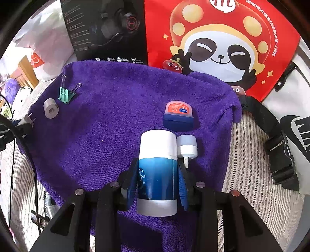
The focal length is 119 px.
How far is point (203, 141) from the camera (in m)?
0.14
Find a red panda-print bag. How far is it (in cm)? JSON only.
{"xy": [222, 48], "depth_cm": 11.4}
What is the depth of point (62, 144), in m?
0.14
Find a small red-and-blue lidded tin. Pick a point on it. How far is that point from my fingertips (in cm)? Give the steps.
Where the fingertips would meet: pixel (158, 164), depth ≈ 12.9 cm
Small red-and-blue lidded tin: pixel (179, 116), depth ≈ 13.2 cm
Forward = object depth - fingertip depth = 13.2 - 12.9 = 0.3 cm
Right of the fingertips ≈ 2.4 cm
Down from the fingertips ≈ -5.3 cm
Total distance = √(forward² + right² + down²) = √(0.3² + 2.4² + (-5.3)²) = 5.8 cm
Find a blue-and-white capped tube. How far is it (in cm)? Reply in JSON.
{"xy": [158, 168], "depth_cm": 9.2}
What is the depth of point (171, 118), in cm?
13.3
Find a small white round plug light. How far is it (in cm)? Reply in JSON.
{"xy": [187, 148], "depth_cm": 11.3}
